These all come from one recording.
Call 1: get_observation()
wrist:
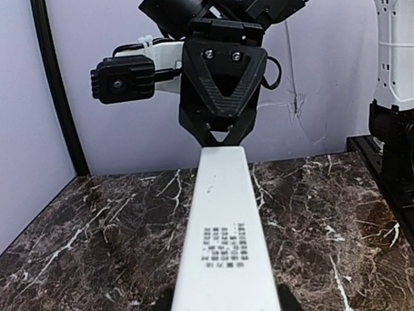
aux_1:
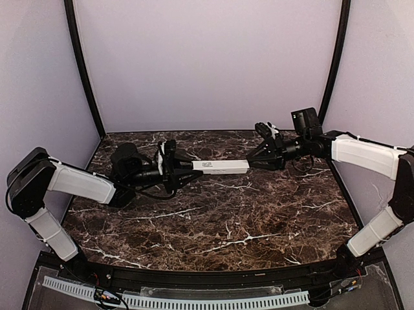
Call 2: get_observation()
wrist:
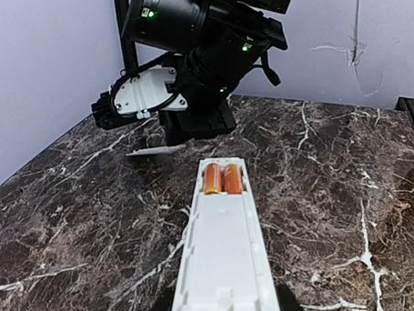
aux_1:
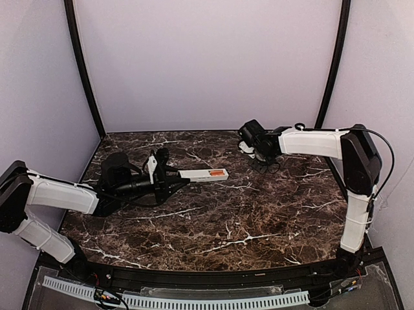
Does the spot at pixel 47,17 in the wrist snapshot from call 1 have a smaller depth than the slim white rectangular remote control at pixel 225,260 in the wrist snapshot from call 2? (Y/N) N.
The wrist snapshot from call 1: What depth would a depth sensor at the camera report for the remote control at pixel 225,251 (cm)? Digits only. 10.0
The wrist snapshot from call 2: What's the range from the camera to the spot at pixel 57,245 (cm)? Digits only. 37.0
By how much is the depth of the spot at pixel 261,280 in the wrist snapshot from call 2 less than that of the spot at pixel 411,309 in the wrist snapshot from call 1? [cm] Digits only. 18.6
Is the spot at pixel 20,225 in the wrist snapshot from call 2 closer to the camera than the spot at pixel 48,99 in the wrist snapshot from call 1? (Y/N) Y.
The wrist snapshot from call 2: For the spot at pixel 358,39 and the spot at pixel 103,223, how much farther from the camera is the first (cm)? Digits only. 21.6
